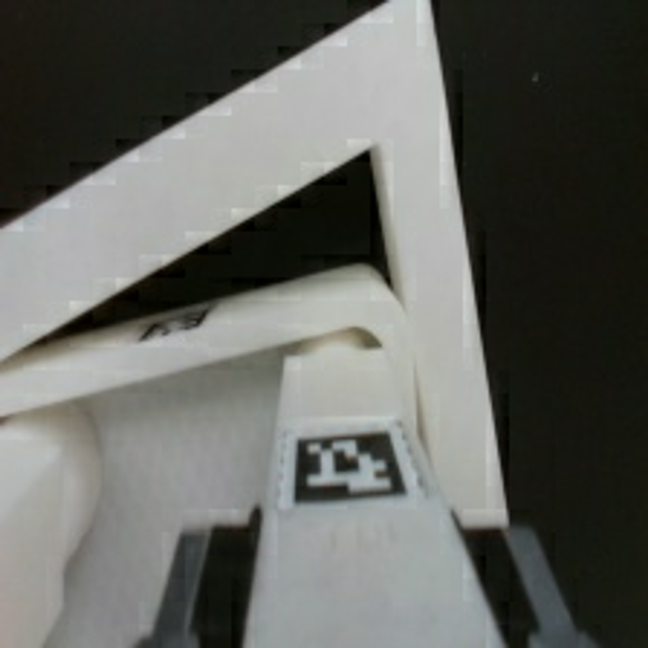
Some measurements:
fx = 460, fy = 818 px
### distance from camera to the spot at <27, 449>? Use a full sentence.
The spot at <27, 449> sits 0.138 meters from the camera.

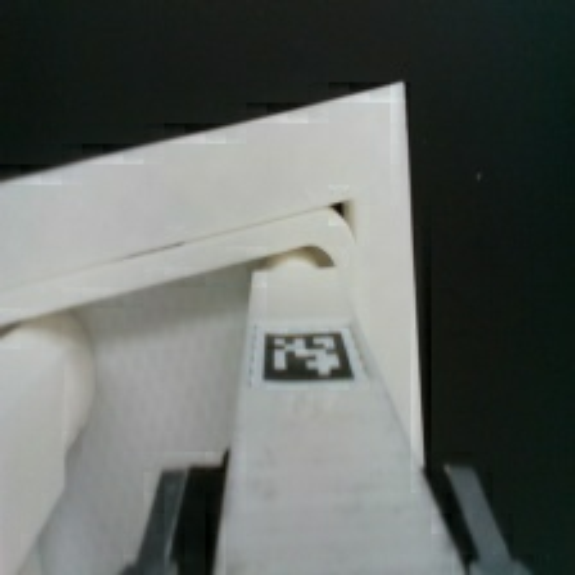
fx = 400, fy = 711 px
### distance from camera to the spot at <524, 134>? Use a full sentence.
The spot at <524, 134> sits 0.177 meters from the camera.

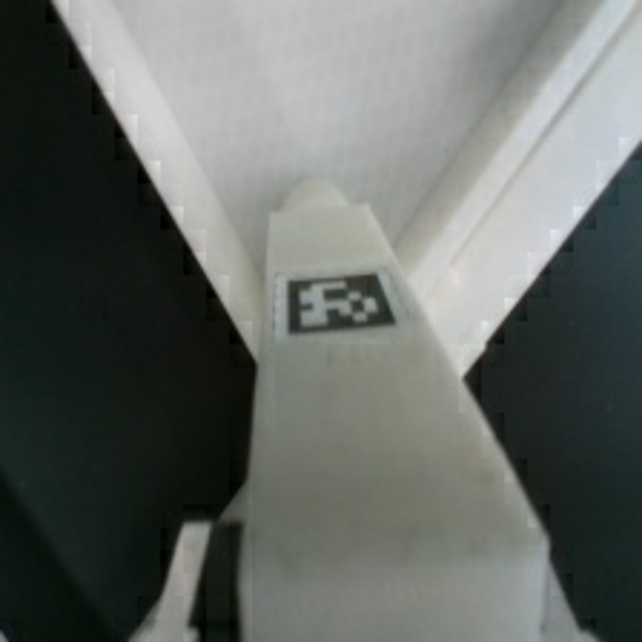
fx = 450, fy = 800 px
### distance from camera to the spot at <156, 560>? Use a full sentence.
The spot at <156, 560> sits 0.195 meters from the camera.

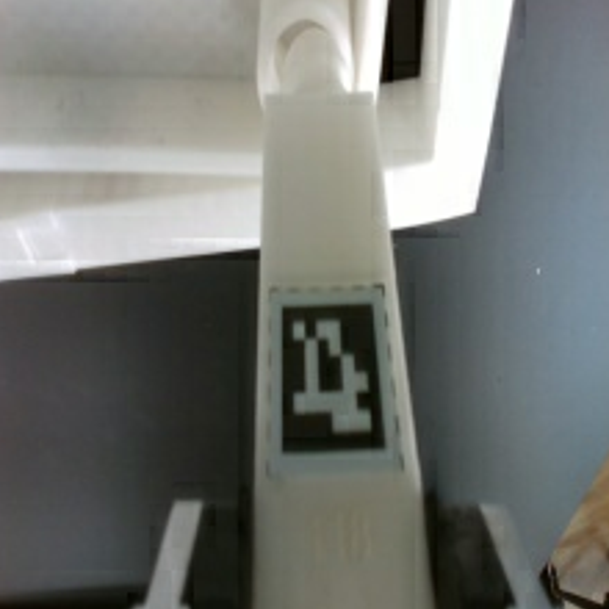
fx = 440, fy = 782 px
### distance from camera to the spot at <211, 186>? Use a full sentence.
The spot at <211, 186> sits 0.173 meters from the camera.

